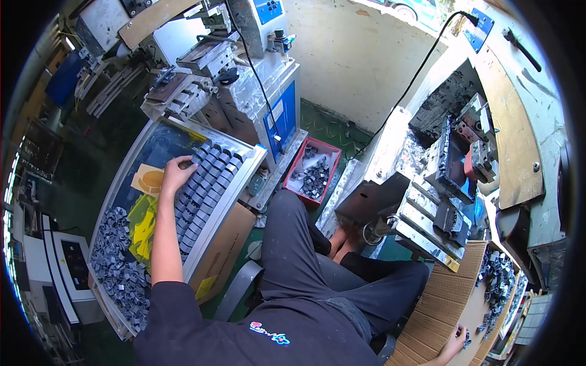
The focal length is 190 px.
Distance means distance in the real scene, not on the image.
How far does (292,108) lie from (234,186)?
578mm

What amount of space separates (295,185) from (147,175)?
0.798 meters

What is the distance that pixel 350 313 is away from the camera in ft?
1.274

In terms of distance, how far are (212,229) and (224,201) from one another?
0.084 metres

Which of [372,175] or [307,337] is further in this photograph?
[372,175]

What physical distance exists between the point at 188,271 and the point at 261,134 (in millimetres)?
567

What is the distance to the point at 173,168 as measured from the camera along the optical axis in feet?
1.426

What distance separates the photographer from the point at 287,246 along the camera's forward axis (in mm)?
560

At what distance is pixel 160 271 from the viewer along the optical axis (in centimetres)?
31.0

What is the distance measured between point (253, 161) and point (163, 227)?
0.306m

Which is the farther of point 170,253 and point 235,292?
point 235,292

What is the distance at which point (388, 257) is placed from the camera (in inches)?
40.45

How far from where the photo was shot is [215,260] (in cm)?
73.2

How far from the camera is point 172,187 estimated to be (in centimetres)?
41.1

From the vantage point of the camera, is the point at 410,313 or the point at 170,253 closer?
the point at 170,253

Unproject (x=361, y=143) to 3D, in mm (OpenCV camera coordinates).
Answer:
(573, -354, 1327)

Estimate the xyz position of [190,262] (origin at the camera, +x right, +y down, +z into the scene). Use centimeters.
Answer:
(-27.1, 20.6, 45.8)

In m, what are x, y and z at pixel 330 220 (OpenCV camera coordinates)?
(0.246, 0.172, 1.031)

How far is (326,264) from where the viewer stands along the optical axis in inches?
24.61

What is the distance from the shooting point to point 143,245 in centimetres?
50.2

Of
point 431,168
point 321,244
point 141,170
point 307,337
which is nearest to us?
point 307,337

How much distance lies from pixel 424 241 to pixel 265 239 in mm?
474

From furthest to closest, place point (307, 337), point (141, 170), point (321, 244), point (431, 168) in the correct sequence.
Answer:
1. point (321, 244)
2. point (141, 170)
3. point (431, 168)
4. point (307, 337)
